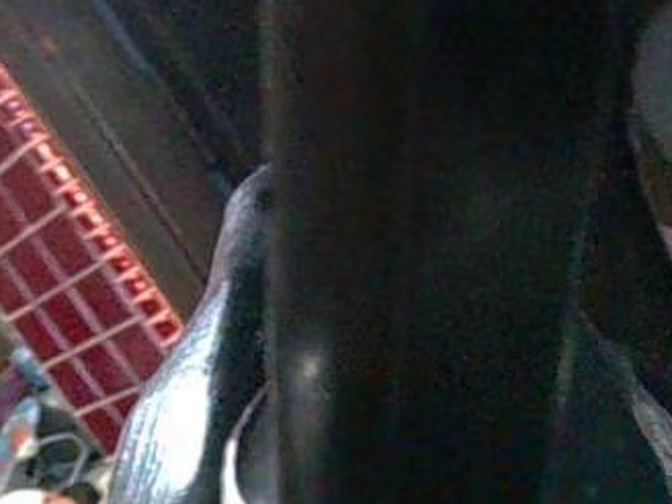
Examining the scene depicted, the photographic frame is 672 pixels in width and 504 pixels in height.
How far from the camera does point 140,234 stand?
595mm

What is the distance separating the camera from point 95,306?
24.11 inches

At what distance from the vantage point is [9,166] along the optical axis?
0.575 m

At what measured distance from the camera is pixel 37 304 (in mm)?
637

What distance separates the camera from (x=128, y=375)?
633 millimetres

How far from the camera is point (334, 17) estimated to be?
52 mm

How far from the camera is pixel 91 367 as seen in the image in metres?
0.647
